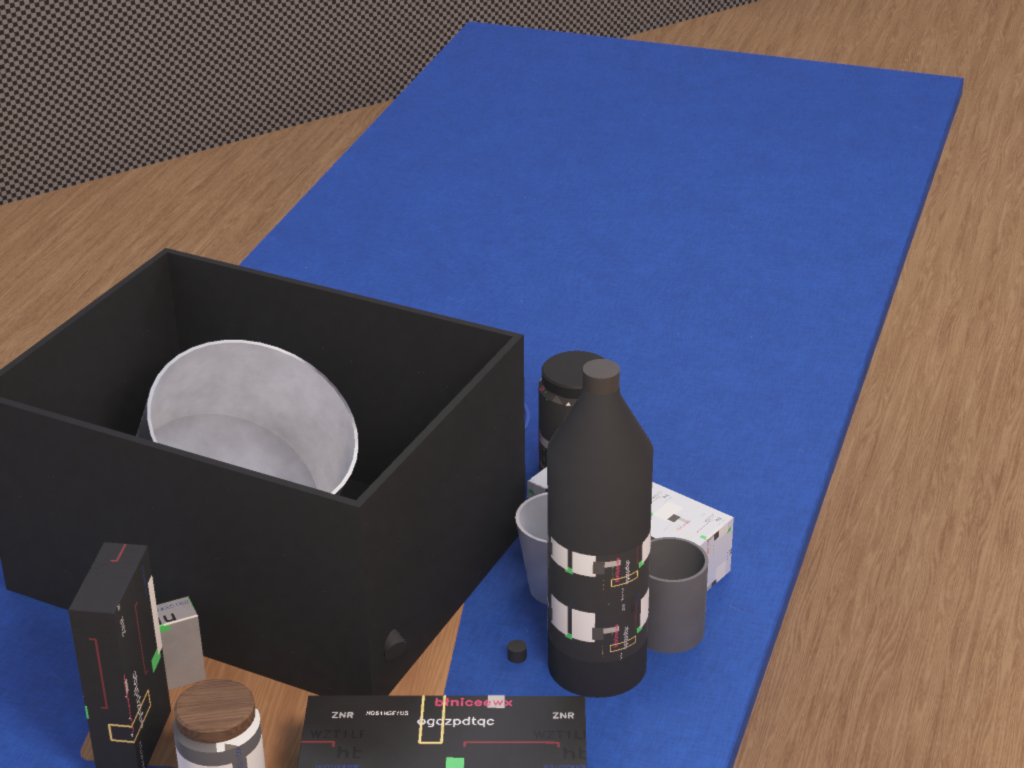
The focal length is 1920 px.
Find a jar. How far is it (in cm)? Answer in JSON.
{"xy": [218, 726], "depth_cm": 149.4}
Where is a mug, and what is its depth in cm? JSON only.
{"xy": [676, 595], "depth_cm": 168.9}
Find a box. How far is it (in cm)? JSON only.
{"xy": [120, 657], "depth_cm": 151.9}
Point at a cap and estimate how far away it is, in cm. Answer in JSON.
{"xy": [517, 651], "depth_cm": 170.9}
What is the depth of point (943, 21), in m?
5.501
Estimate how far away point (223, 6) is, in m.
4.685
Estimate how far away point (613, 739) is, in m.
1.630
